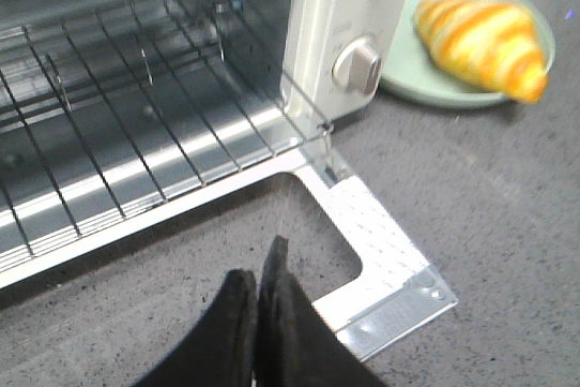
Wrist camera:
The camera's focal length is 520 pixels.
width of the bread in cm? 7.0 centimetres
What is the length of the bread at its widest or tallest, whichever is longer in cm? 9.9 centimetres
